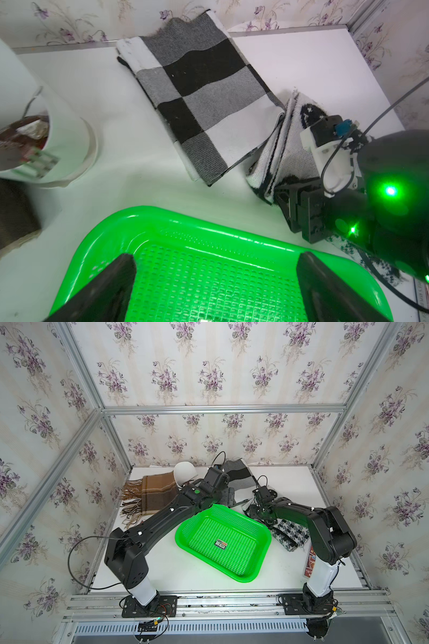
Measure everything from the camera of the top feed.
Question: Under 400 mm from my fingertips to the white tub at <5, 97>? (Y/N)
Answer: Y

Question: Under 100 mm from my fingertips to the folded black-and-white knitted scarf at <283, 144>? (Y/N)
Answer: N

